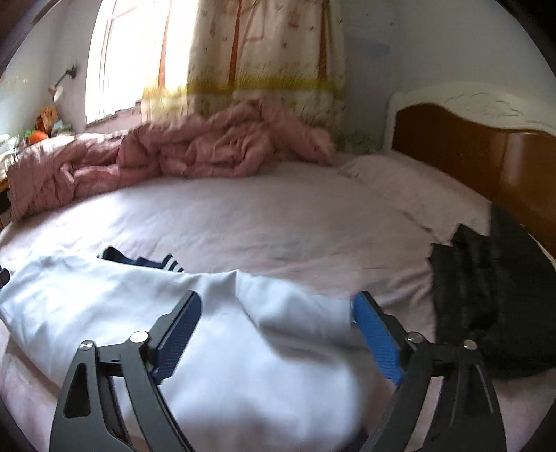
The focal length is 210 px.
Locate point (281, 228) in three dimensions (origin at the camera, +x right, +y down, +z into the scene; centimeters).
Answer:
(1.1, -1.0, 40.7)

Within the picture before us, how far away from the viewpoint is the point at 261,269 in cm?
30.1

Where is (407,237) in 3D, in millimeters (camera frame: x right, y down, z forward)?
(274, 9, 386)

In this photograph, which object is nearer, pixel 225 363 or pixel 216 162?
pixel 225 363

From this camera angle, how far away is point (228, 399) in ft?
0.373

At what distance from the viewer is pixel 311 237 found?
1.248 ft

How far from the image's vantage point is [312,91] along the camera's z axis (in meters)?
0.909

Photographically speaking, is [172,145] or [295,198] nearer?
[295,198]

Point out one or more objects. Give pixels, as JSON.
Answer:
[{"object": "black garment", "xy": [493, 299]}, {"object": "wooden headboard", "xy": [480, 153]}]

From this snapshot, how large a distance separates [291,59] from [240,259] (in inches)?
42.45

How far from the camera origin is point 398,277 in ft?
0.926

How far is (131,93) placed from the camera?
105.7 cm

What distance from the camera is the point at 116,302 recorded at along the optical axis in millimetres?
184

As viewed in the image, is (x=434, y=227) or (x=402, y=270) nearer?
(x=402, y=270)

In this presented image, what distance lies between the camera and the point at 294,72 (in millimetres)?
881

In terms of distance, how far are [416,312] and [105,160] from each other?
3.326 ft

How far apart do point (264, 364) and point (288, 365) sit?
0.062 ft

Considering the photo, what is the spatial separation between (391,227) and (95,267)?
558mm
